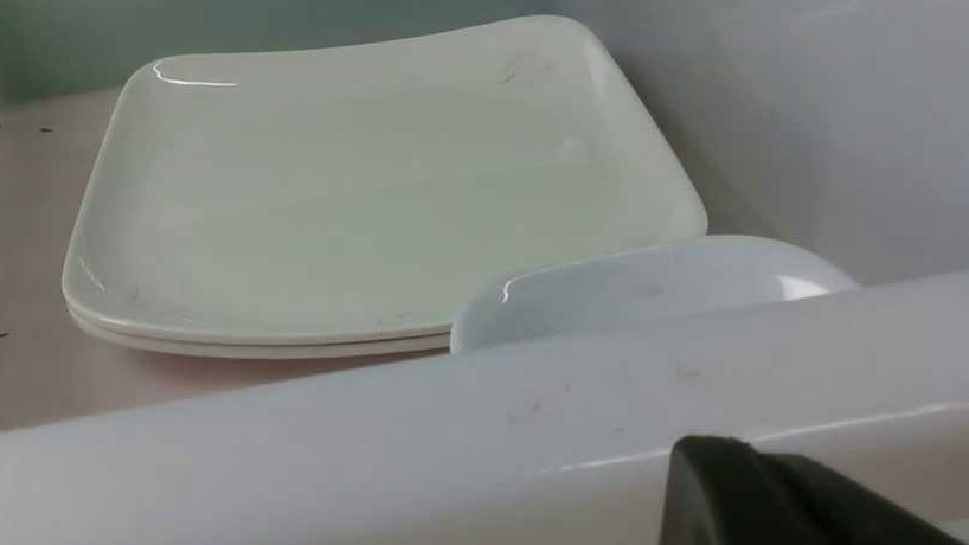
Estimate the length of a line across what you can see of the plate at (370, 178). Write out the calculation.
Actual span ≈ 24.6 cm
Edges: (74, 228), (677, 161)
Span in the image = √((677 − 74)² + (228 − 161)²) = 607 px
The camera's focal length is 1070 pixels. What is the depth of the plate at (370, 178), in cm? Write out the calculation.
Distance = focal length × actual span ÷ span in the image = 1070 × 24.6 ÷ 607 = 43.4 cm
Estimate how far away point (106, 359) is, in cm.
39.5
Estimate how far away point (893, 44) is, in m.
0.33
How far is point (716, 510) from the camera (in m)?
0.10
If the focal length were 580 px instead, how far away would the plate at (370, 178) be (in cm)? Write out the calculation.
Distance = focal length × actual span ÷ span in the image = 580 × 24.6 ÷ 607 = 23.5 cm
